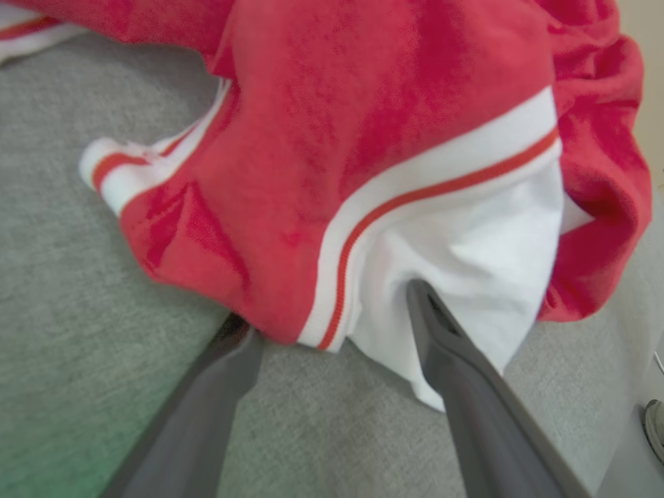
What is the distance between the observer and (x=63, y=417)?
6.7cm

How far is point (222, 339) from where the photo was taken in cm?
8.0

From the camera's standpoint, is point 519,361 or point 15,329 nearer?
point 15,329

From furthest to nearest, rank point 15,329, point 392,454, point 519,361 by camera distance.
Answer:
point 519,361
point 392,454
point 15,329

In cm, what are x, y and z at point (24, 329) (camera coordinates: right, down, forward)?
(-6.4, 1.7, 6.9)

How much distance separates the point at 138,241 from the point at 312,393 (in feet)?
0.187

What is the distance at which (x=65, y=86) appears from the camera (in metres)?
0.094

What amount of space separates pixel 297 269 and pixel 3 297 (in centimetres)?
6.3

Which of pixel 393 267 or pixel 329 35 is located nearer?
pixel 329 35

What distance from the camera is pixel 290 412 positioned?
3.42 inches

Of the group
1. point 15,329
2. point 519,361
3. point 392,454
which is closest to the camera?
point 15,329

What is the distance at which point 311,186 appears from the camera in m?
0.081

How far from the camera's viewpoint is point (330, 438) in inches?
3.51

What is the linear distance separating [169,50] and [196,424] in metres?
0.119

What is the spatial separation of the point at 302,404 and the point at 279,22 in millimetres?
89

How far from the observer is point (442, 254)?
0.304ft

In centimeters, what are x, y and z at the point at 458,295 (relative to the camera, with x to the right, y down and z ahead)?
(3.6, 1.3, 9.7)

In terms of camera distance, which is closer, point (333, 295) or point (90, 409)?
point (90, 409)

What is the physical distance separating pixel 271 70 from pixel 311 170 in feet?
0.074

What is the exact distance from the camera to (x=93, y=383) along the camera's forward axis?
0.233 feet

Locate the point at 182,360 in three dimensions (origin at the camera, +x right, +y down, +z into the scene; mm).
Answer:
(-35, 26, 80)

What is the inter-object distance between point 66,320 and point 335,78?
0.257 feet

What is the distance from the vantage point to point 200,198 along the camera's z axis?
7.9cm
